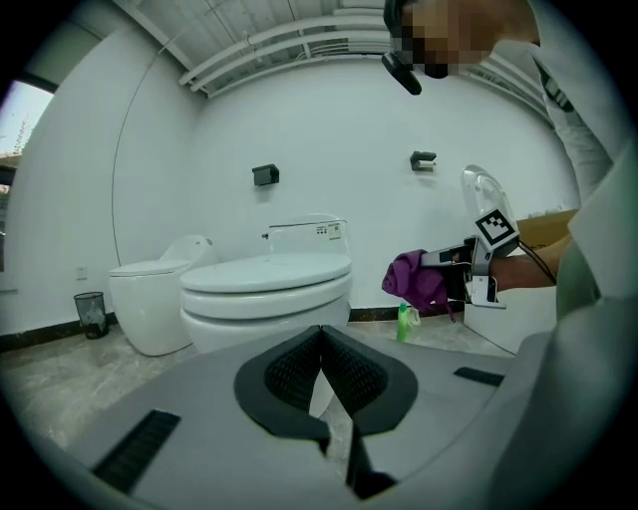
Prompt: Assess if point 322,355 is at a larger distance from the camera than point 242,133.
Response: no

Prompt: From the camera's point of view, is point 225,177 more than 300 centimeters away?
Response: no

Prompt: closer one? point 207,227 / point 337,271
Response: point 337,271

Prompt: Give me the range from the camera to point 205,144.
Response: around 118.6 centimeters

Prompt: How far does the camera sit from point 254,194?
Response: around 108.3 centimeters

Prompt: distance from point 207,227 to point 322,355?
Response: around 147.6 centimeters

Prompt: Any idea how far point 205,144 is from point 242,133?
Response: around 50.5 centimeters

